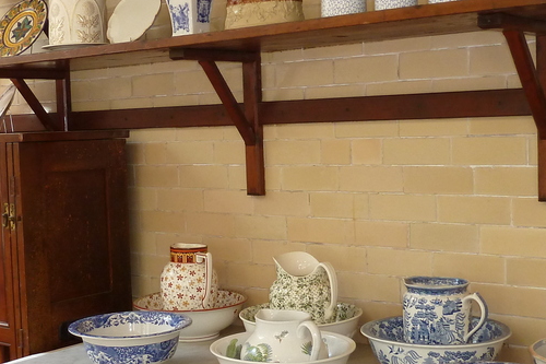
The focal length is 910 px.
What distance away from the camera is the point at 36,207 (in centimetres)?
268

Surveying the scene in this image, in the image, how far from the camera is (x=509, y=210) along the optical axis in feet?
7.30

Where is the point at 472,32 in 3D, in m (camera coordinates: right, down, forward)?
(0.48, -0.36, 2.25)

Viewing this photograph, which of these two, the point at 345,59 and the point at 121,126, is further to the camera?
the point at 121,126

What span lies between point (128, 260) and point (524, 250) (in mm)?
1337

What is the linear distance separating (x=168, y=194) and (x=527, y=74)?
1.32 meters

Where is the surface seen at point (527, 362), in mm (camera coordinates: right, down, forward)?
(621, 441, 2243)

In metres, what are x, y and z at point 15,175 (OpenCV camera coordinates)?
(-0.76, -0.02, 2.62)

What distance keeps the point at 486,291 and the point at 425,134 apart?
16.6 inches

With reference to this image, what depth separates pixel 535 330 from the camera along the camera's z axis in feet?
7.27

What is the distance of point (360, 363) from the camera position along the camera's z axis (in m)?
2.22

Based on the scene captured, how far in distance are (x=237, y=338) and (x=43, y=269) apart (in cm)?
89

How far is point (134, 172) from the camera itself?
3027 millimetres

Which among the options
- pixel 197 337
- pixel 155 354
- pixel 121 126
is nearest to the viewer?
pixel 155 354

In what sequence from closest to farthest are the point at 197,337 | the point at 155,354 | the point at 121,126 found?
the point at 155,354, the point at 197,337, the point at 121,126

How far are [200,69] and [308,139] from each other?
18.0 inches

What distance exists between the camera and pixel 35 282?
267 cm

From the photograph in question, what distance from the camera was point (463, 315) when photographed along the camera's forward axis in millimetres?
2044

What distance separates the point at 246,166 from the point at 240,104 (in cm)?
18

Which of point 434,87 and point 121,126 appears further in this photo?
point 121,126

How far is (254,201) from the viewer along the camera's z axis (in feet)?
8.85

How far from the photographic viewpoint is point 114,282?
115 inches
